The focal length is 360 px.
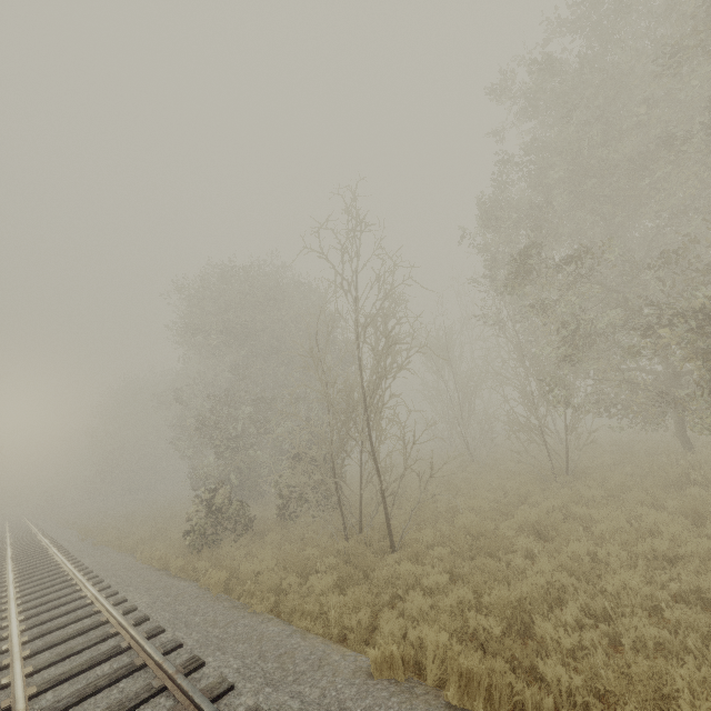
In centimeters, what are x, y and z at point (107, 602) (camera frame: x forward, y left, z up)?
(832, 581, -579)

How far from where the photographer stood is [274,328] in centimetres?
2323

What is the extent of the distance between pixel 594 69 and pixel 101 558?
25575 millimetres

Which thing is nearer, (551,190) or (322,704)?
(322,704)

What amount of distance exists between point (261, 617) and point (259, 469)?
15.9 meters

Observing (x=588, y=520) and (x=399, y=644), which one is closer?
(x=399, y=644)

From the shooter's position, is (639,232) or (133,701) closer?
(133,701)

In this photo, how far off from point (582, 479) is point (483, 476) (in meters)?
4.30

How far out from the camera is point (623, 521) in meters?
8.00

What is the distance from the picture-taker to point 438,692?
14.3 feet

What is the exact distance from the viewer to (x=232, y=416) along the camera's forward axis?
21.3 metres

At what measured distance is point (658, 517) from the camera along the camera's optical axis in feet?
24.8

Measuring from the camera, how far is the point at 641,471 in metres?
12.1

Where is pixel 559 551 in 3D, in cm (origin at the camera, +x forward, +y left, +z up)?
(781, -448, -431)

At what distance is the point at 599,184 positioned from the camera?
39.1 feet

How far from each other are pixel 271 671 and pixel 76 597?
8.17m

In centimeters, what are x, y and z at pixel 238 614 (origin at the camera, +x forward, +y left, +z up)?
(725, 239, -529)

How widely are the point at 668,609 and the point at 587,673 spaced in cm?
230

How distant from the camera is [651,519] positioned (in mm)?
7625

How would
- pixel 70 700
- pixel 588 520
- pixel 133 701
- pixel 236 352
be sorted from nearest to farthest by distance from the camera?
pixel 133 701 → pixel 70 700 → pixel 588 520 → pixel 236 352

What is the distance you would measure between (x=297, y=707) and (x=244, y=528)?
11.0 meters

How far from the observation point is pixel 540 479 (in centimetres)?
1335

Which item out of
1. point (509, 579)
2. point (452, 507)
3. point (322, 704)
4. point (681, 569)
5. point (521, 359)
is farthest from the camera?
point (521, 359)
